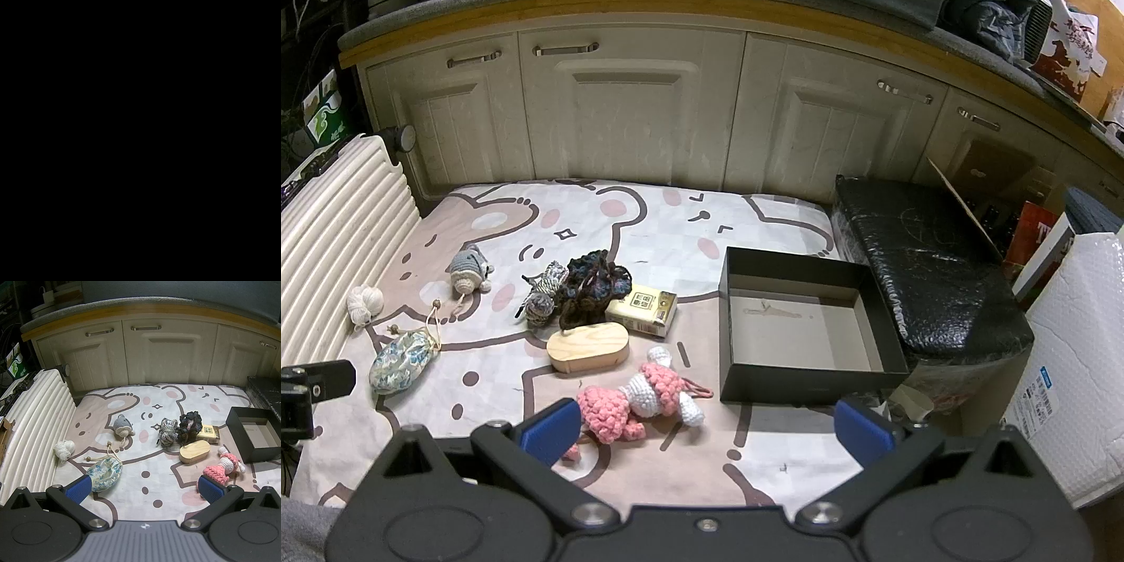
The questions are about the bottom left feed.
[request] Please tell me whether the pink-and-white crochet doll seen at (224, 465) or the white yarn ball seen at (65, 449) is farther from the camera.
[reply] white yarn ball
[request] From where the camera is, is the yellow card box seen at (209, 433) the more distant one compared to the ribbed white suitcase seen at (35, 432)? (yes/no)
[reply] Yes.
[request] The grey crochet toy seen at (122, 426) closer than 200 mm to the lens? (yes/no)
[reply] No.
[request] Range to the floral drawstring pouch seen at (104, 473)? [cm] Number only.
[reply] 36.2
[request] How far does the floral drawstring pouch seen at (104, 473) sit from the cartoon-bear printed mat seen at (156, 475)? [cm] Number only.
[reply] 12.7
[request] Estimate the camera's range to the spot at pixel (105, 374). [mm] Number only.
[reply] 651
